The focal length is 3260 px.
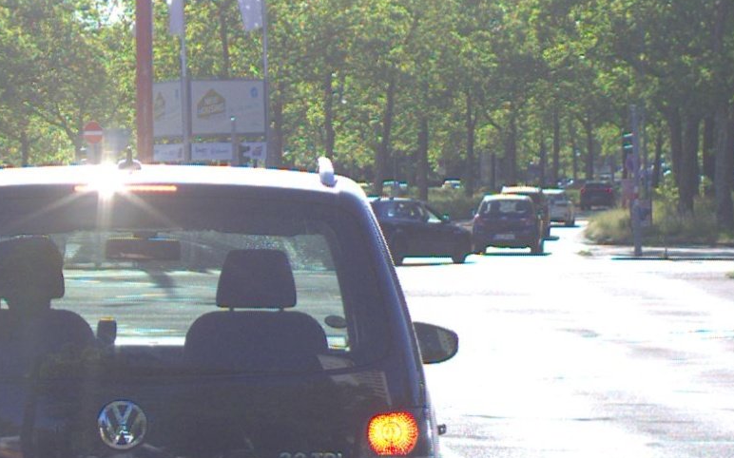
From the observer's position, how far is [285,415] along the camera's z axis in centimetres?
800

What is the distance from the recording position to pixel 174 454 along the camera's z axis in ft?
26.1

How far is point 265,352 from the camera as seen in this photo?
26.7 ft

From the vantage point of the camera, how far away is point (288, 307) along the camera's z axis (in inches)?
317

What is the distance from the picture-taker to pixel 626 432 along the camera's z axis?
2229 cm

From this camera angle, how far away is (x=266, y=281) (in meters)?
8.14

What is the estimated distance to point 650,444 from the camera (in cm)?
2128

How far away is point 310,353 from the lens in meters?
8.18
